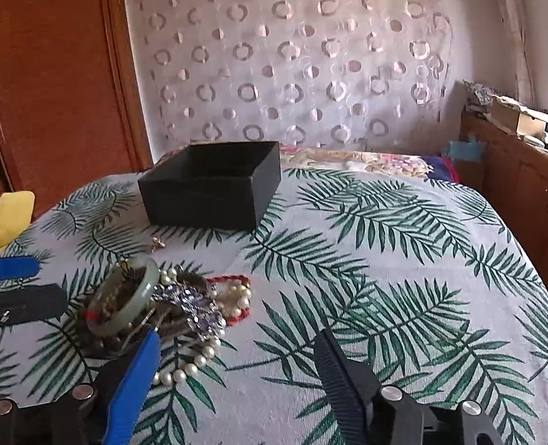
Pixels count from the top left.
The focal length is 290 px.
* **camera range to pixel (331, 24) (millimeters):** 1670
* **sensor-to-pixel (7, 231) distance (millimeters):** 482
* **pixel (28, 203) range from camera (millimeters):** 546
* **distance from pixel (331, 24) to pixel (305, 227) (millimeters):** 1999
